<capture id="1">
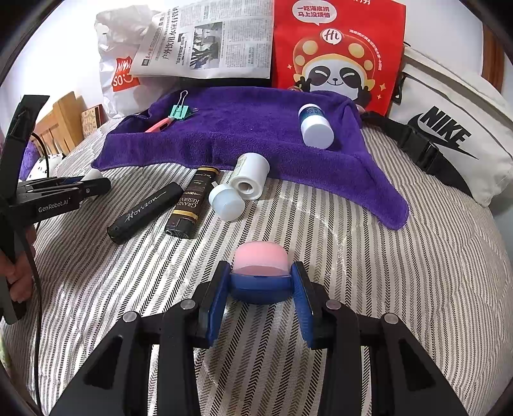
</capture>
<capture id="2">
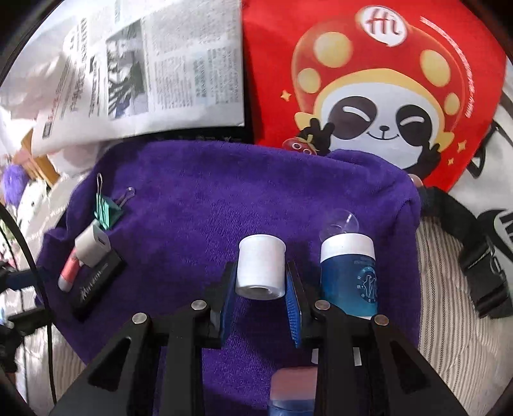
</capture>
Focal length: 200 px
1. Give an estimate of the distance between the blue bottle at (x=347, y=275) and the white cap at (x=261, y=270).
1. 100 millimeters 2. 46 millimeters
2.
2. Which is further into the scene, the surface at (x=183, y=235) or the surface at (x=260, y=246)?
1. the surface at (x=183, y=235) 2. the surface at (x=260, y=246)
1.
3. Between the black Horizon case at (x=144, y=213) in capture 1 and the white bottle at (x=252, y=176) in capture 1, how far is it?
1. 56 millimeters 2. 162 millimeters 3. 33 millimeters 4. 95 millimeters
4.
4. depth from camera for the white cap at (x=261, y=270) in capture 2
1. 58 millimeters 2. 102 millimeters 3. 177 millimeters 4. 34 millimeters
2.
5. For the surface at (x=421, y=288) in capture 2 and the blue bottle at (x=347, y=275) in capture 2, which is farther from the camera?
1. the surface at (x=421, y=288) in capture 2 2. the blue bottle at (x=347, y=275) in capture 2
1.
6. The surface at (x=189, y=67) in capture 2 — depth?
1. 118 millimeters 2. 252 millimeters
1.
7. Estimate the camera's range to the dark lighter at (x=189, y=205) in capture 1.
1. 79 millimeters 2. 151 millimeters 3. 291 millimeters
2.
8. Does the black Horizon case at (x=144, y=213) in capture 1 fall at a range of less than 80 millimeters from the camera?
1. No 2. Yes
1.
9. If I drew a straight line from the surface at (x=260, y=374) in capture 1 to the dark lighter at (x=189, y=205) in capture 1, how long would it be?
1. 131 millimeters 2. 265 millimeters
1.
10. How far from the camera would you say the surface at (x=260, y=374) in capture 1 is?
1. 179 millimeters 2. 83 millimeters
2.
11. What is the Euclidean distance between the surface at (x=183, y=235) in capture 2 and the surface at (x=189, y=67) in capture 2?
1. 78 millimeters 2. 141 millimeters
2.
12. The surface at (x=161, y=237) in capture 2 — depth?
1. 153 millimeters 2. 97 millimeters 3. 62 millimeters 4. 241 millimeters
1.
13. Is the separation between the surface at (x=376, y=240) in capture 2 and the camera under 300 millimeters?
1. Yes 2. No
1.
